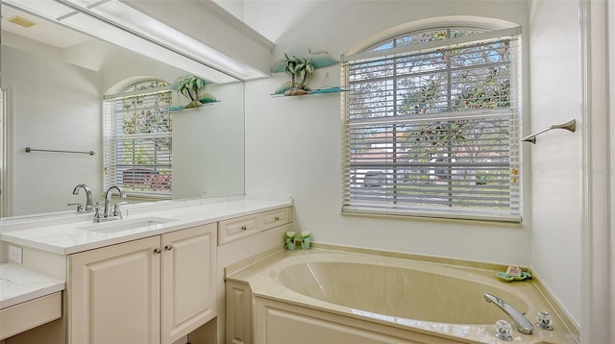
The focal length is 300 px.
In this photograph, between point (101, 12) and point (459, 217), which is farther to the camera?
point (459, 217)

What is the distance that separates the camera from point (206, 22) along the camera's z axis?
2.09 m

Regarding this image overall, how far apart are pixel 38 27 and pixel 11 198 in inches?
34.8

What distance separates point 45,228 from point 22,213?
134 millimetres

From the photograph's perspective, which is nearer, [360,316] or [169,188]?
[360,316]

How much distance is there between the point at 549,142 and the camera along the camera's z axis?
154cm

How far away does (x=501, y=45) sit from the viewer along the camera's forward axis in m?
2.07

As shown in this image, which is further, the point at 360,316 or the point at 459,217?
the point at 459,217

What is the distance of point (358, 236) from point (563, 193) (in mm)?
1376

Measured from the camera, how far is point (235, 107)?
288cm

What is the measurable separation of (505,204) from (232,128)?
7.52ft

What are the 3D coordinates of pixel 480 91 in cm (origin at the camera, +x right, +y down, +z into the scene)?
(121, -56, 211)

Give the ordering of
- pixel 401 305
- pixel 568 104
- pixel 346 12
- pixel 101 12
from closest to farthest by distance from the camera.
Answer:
1. pixel 568 104
2. pixel 101 12
3. pixel 401 305
4. pixel 346 12

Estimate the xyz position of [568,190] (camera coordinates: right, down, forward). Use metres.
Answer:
(1.13, 0.08, 1.31)

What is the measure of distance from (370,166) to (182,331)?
5.57ft

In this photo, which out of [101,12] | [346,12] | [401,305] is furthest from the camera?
[346,12]

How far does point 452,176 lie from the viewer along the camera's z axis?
2.19 m

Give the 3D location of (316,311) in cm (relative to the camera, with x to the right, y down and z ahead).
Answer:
(5, 73, 159)

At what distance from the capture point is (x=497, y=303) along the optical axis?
1.44 m

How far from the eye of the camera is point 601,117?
942 mm

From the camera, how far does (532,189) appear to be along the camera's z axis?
1.90 metres

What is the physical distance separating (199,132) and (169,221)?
102 centimetres

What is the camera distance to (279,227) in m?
2.53
